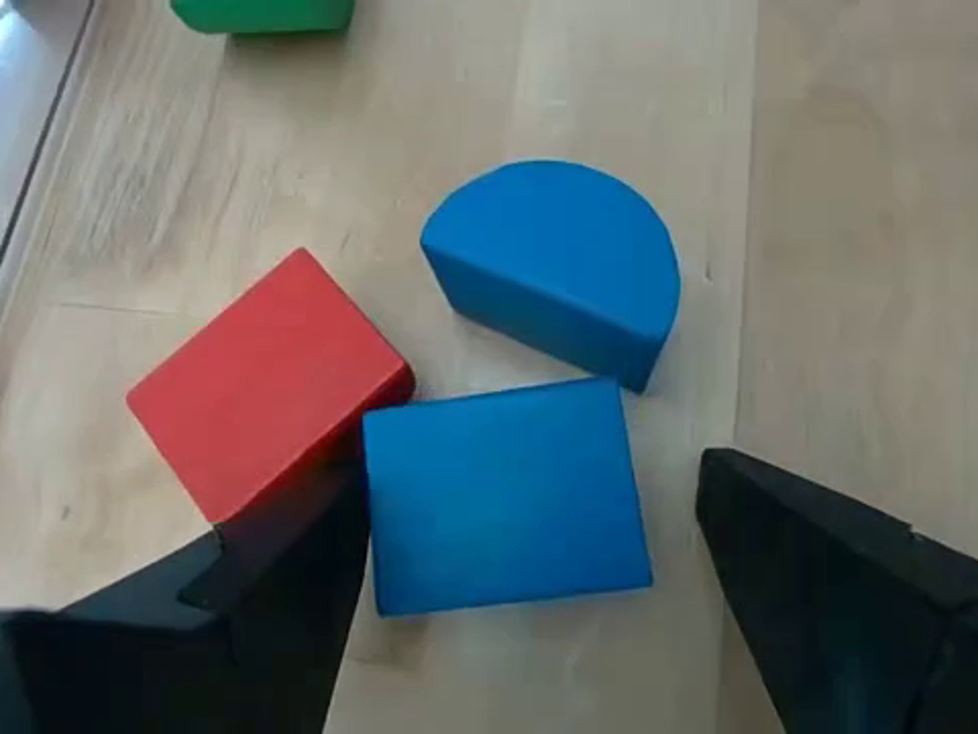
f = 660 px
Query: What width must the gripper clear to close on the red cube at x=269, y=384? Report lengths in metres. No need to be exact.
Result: Something like 0.04 metres.
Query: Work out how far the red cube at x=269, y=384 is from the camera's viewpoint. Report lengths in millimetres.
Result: I'd estimate 99 millimetres.
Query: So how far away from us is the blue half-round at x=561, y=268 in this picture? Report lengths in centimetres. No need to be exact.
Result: Maybe 9 centimetres.
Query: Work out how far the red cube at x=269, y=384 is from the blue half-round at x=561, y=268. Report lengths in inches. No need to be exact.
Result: Looks like 2 inches.
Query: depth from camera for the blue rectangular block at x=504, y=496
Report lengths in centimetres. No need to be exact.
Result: About 9 centimetres.
